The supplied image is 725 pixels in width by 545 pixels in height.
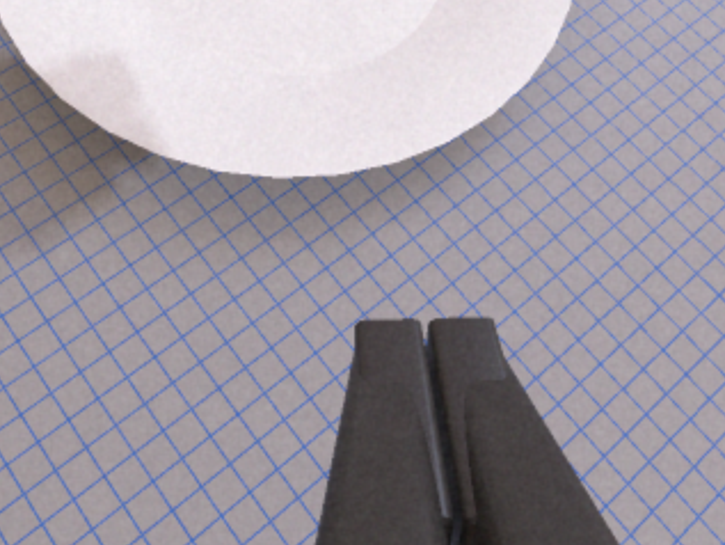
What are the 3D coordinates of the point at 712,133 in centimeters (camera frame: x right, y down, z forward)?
(13.1, -5.2, 25.3)

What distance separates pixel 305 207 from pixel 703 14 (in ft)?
0.600

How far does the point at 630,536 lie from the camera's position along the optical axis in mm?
208

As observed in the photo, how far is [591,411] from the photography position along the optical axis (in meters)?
0.218

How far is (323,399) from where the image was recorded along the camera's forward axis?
211 millimetres

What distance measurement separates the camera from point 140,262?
21.9cm

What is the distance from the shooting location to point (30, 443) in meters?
0.200

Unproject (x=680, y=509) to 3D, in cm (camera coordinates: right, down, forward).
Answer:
(9.5, 7.0, 21.1)

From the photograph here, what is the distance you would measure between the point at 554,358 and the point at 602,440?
2.8cm

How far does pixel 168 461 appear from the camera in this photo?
20.2cm

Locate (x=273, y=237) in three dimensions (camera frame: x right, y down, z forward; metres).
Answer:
(-0.030, -0.012, 0.225)

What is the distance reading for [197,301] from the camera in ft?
0.711

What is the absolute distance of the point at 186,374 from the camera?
0.210 meters

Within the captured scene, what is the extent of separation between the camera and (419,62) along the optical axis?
241mm
